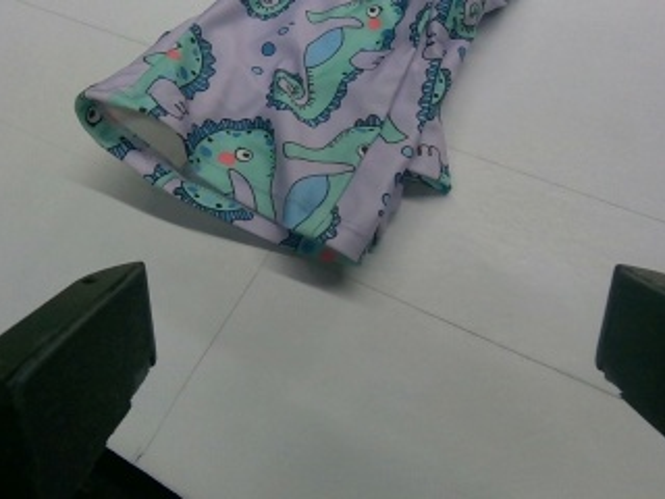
The camera sees the spot at pixel (508,184) at a depth of 23 centimeters.
The distance of the spot at pixel (659,175) from the spot at pixel (508,184) is about 8 centimeters.
In the real scene, the spot at pixel (410,88) and the spot at pixel (254,292) are separated by 13 centimeters, point to point.
The spot at pixel (659,175) is at a depth of 23 centimeters.
The camera sees the spot at pixel (663,227) at a depth of 21 centimeters.
A string stretched from the spot at pixel (163,67) to the spot at pixel (393,175) would measure 12 centimeters.
